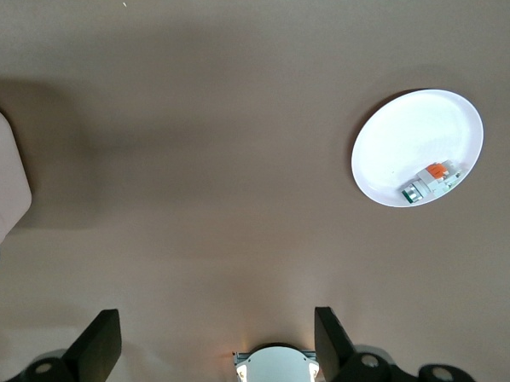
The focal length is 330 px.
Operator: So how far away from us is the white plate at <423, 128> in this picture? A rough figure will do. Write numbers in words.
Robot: forty-eight centimetres
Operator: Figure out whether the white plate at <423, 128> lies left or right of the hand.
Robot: right
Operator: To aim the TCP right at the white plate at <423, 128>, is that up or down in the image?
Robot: up
